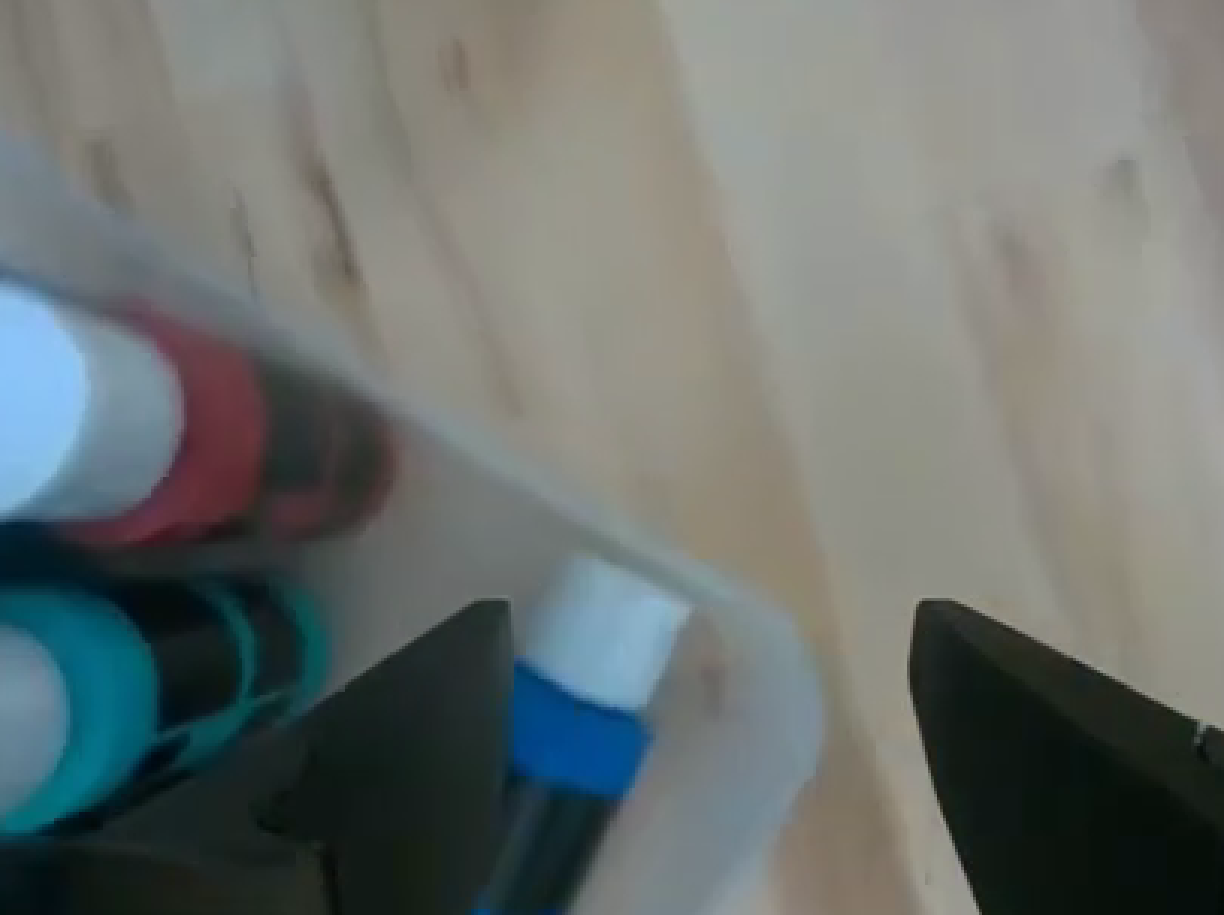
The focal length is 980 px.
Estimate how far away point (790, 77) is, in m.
0.207
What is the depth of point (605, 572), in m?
0.194
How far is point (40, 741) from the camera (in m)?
0.123
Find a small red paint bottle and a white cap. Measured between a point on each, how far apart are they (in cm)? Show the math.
Small red paint bottle: at (101, 427), depth ≈ 11.4 cm
White cap: at (25, 400), depth ≈ 10.9 cm
Difference across the image ≈ 0.6 cm
Depth difference = 11.4 − 10.9 = 0.5 cm
Straight-line distance = √(difference across the image² + depth difference²) = √(0.6² + 0.5²) = 0.8 cm
